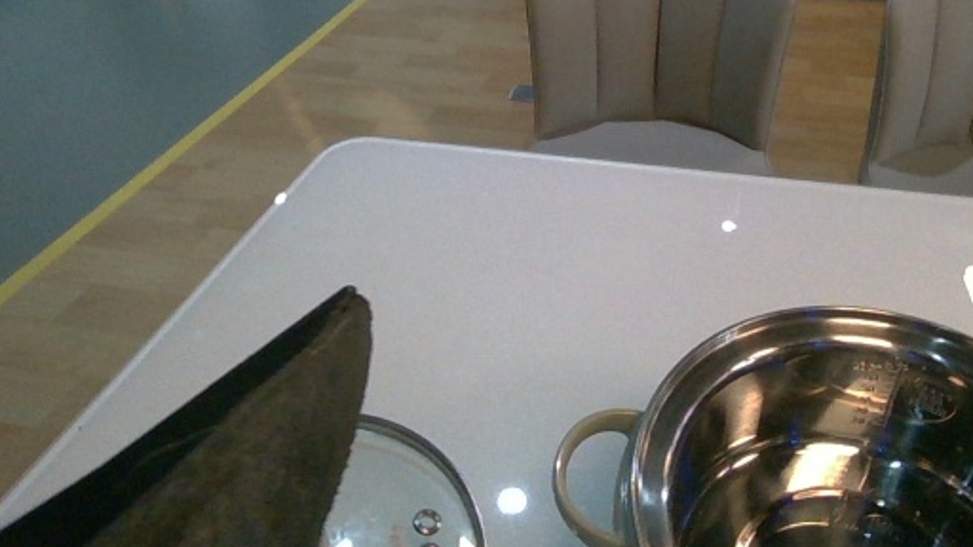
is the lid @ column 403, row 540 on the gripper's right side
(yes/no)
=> no
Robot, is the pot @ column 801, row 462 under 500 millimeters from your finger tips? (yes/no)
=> yes
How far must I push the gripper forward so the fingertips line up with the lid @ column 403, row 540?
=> about 202 millimeters
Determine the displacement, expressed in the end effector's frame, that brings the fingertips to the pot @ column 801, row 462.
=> 102 millimeters right / 285 millimeters down / 202 millimeters forward
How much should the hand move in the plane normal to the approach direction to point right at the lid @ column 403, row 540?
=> 128 millimeters left / 356 millimeters down
